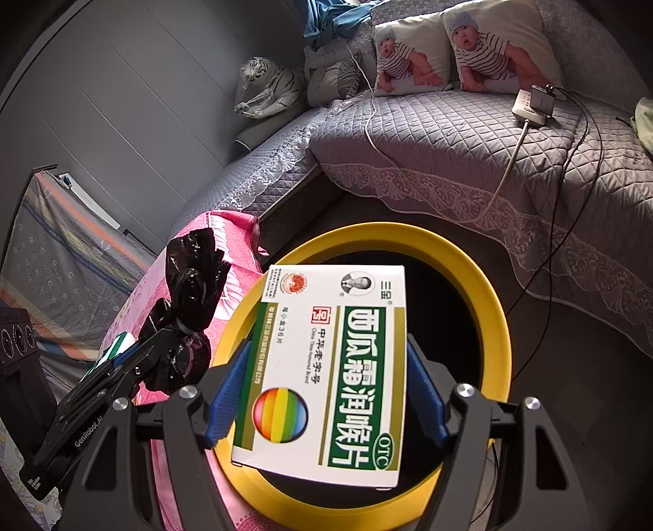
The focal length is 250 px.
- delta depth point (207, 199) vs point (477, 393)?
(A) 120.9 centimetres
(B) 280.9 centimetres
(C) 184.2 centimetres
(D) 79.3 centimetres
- A
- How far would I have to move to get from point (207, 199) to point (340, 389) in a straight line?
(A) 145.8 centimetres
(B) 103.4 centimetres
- A
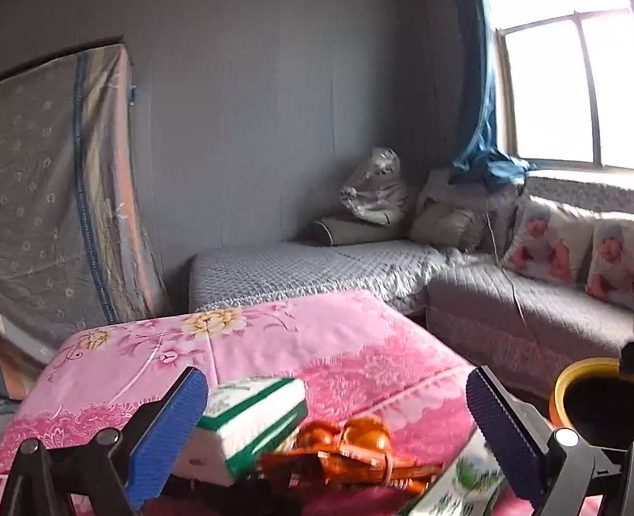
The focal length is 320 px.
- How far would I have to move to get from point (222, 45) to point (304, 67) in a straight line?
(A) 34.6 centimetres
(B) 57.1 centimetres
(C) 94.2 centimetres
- B
